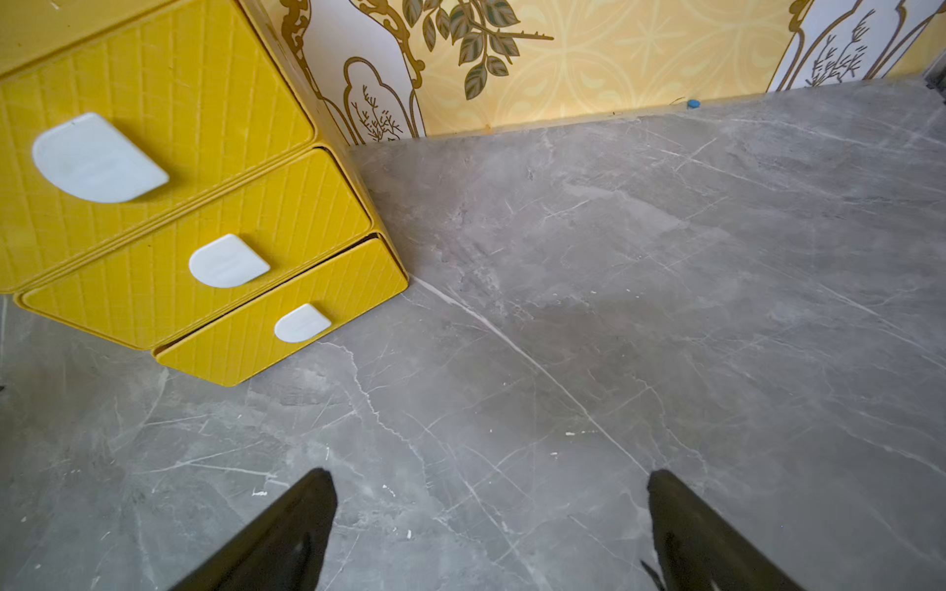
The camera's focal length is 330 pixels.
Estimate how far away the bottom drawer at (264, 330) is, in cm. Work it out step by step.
True size ≈ 18.4 cm
Opposite edges: (188, 373), (394, 259)
Size in pixels = √((394 - 188)² + (373 - 259)²) = 235 px
Depth = focal length · true size / size in pixels = 330 · 18.4 / 235 = 25.8 cm
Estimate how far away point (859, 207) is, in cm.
29.1
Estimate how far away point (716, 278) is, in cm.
28.0
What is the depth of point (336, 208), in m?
0.23
